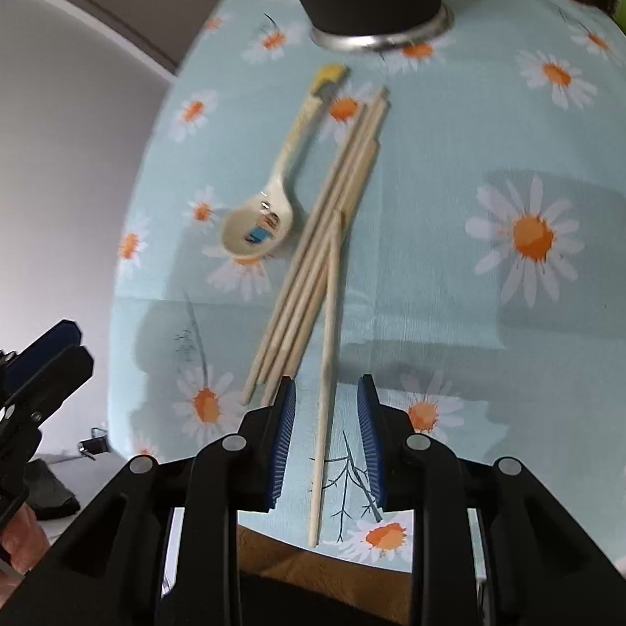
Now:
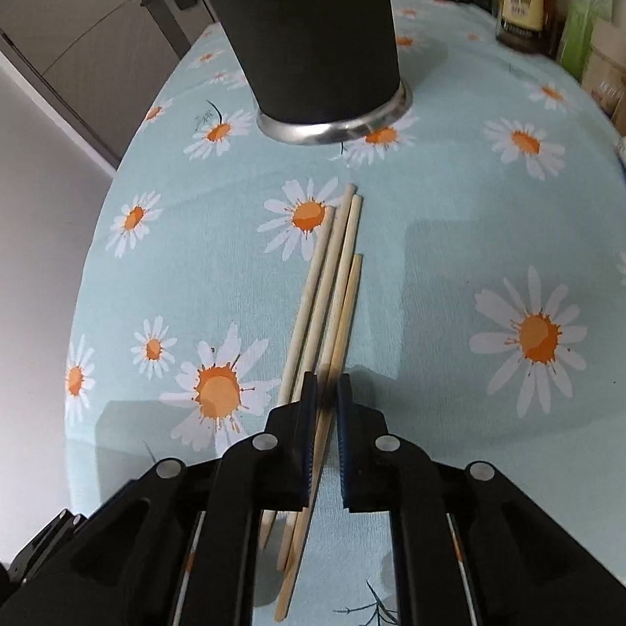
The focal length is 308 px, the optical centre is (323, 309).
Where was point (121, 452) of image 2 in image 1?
[163, 300]
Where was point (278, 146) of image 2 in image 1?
[326, 54]
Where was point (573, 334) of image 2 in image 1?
[568, 244]
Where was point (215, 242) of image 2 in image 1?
[263, 128]
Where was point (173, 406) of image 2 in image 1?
[212, 257]
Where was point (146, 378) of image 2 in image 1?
[192, 236]
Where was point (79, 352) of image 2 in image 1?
[135, 221]
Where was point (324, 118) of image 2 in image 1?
[366, 31]
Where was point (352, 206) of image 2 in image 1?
[379, 105]
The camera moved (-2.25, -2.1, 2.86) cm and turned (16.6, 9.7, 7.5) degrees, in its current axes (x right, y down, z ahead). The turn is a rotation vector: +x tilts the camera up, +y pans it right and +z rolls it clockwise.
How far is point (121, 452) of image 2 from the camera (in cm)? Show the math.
Match in image 1: (163, 300)
Lens distortion: too large to triangulate
Depth: about 14.3 cm
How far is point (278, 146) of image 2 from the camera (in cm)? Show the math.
Match in image 1: (326, 54)
Lens distortion: too large to triangulate
Depth: about 18.9 cm
